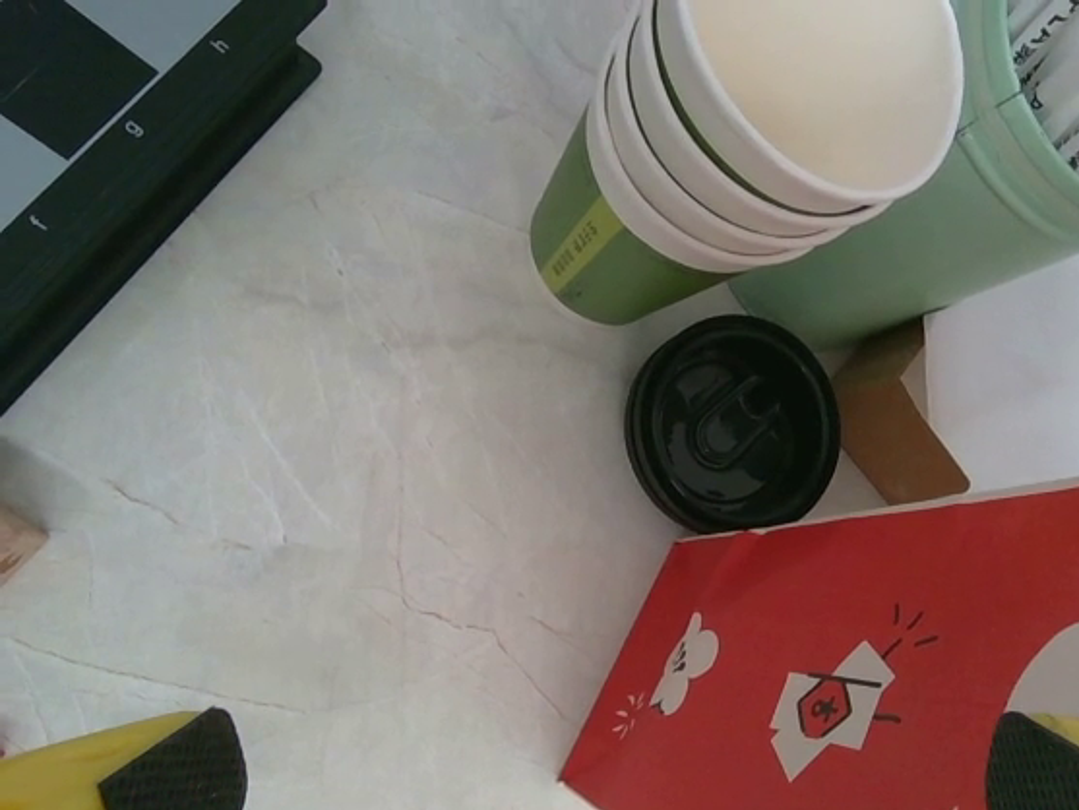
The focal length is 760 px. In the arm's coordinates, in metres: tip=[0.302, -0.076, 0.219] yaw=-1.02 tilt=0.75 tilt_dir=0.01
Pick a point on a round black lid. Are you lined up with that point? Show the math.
Round black lid: pixel (735, 421)
Where the gripper would land, going straight down: (368, 655)
Offset right in the picture ≈ 0.142 m
Offset up in the picture ≈ 0.094 m
Picture right, in the arm's axes = (cos(yaw), sin(yaw)) = (cos(-1.02), sin(-1.02)) = (0.523, -0.852)
Picture up, in the arm's axes = (-sin(yaw), cos(yaw)) = (0.852, 0.523)
Move = offset right * picture right + offset up * picture up = 0.142 * (0.523, -0.852) + 0.094 * (0.852, 0.523) = (0.154, -0.072) m
Goal = tip + move = (0.302, -0.076) + (0.154, -0.072) = (0.456, -0.148) m
Distance to move = sqrt(0.154^2 + (-0.072)^2) = 0.170 m
Lined up (within 0.02 m)? 0.170 >= 0.02, so no
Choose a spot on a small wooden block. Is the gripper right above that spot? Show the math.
Small wooden block: pixel (895, 411)
Where the gripper would land, going straight down: (368, 655)
Offset right in the picture ≈ 0.206 m
Offset up in the picture ≈ 0.098 m
Picture right, in the arm's axes = (cos(yaw), sin(yaw)) = (cos(-1.02), sin(-1.02)) = (0.523, -0.852)
Picture up, in the arm's axes = (-sin(yaw), cos(yaw)) = (0.852, 0.523)
Move = offset right * picture right + offset up * picture up = 0.206 * (0.523, -0.852) + 0.098 * (0.852, 0.523) = (0.191, -0.124) m
Goal = tip + move = (0.302, -0.076) + (0.191, -0.124) = (0.493, -0.200) m
Distance to move = sqrt(0.191^2 + (-0.124)^2) = 0.228 m
Lined up (within 0.02 m)? 0.228 >= 0.02, so no
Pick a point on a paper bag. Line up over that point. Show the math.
Paper bag: pixel (890, 717)
Where the gripper would land, going straight down: (368, 655)
Offset right in the picture ≈ 0.094 m
Offset up in the picture ≈ -0.008 m
Picture right, in the arm's axes = (cos(yaw), sin(yaw)) = (cos(-1.02), sin(-1.02)) = (0.523, -0.852)
Picture up, in the arm's axes = (-sin(yaw), cos(yaw)) = (0.852, 0.523)
Move = offset right * picture right + offset up * picture up = 0.094 * (0.523, -0.852) + (-0.008) * (0.852, 0.523) = (0.042, -0.084) m
Goal = tip + move = (0.302, -0.076) + (0.042, -0.084) = (0.344, -0.160) m
Distance to move = sqrt(0.042^2 + (-0.084)^2) = 0.094 m
Lined up before the move (within 0.02 m)? 0.094 >= 0.02, so no
